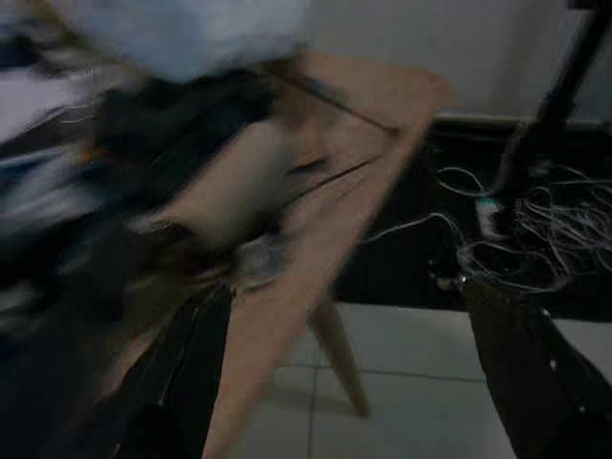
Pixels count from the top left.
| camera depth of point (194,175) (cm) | 22.4 |
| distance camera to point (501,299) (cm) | 9.2 |
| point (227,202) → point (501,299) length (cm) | 14.7 |
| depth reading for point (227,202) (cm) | 20.6 |
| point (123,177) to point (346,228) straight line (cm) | 12.7 |
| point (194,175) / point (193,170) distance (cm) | 0.3 |
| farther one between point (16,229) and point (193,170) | point (193,170) |
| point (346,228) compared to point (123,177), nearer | point (123,177) |
